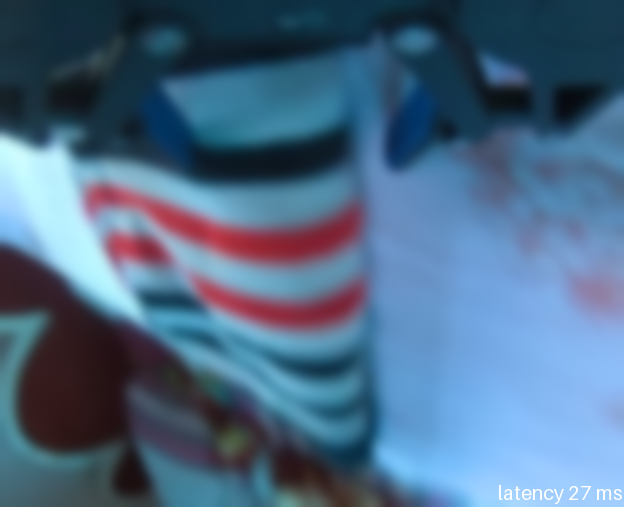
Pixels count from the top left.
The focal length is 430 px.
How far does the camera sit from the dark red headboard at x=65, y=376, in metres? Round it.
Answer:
Approximately 1.33 m.
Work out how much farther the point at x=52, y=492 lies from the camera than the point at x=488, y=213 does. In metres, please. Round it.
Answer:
Approximately 1.18 m.
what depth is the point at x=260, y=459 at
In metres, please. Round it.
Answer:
Approximately 1.20 m.
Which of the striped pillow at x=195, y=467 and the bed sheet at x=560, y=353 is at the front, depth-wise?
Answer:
The bed sheet.
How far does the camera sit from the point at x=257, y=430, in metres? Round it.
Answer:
Approximately 1.16 m.
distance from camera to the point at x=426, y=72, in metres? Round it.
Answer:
Approximately 0.07 m.
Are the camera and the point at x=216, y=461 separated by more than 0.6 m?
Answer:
Yep.
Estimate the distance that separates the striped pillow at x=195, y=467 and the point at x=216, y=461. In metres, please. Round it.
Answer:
Approximately 0.07 m.
